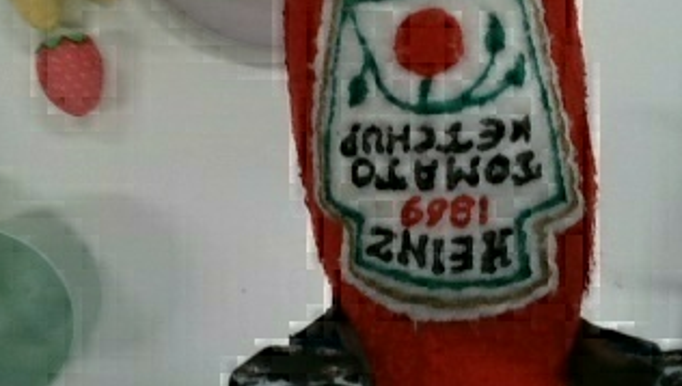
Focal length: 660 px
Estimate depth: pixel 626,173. ~48.2 cm
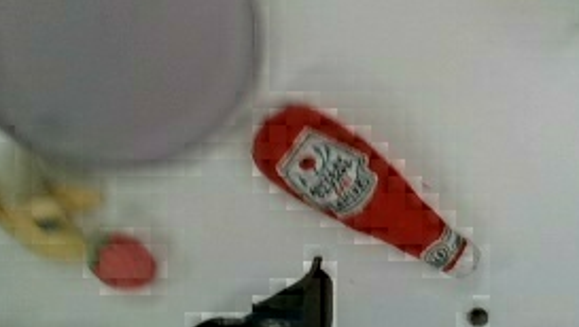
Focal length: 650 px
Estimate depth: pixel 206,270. ~55.1 cm
